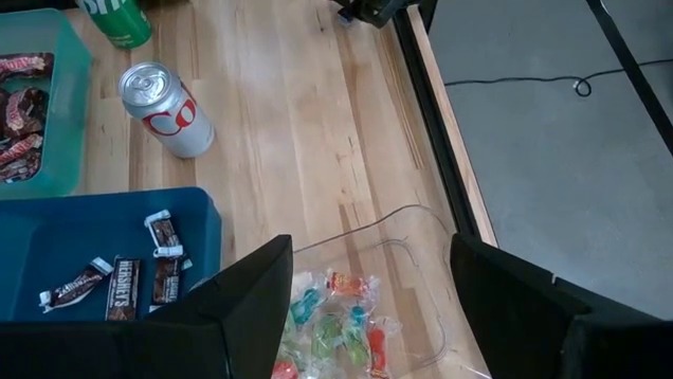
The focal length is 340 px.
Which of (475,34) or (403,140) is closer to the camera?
(403,140)

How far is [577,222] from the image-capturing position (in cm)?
129.8

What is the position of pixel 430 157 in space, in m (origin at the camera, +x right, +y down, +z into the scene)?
(0.127, -0.044, 0.462)

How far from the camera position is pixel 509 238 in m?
1.280

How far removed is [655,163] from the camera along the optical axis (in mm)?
1376

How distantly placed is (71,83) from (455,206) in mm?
539

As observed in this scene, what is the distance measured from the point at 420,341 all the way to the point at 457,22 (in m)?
1.637

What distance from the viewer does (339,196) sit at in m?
0.446

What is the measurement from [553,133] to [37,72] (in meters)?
1.639

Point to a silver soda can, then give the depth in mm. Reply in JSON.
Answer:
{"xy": [166, 110], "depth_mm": 367}

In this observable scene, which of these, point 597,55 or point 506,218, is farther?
point 597,55

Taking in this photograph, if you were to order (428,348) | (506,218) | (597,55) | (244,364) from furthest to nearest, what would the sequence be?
(597,55) → (506,218) → (428,348) → (244,364)

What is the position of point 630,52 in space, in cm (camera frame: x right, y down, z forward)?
(137.2, -64.1, 155.8)

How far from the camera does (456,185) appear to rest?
437mm

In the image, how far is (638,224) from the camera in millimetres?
1293

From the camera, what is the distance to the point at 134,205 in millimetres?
409

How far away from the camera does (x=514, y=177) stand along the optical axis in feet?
4.467
